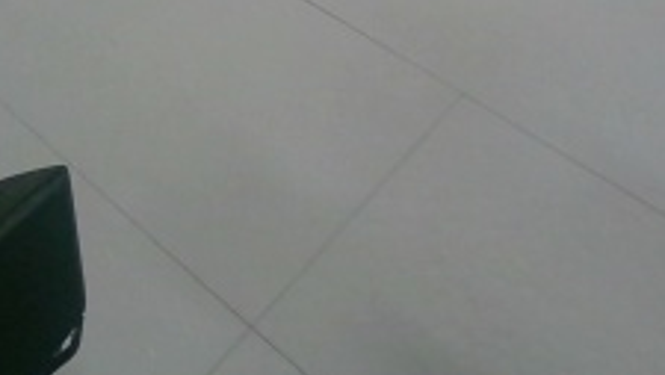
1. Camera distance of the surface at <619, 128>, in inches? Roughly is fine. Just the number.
7
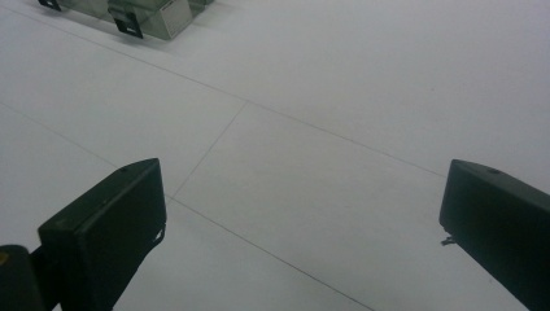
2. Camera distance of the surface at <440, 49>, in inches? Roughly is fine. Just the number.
10
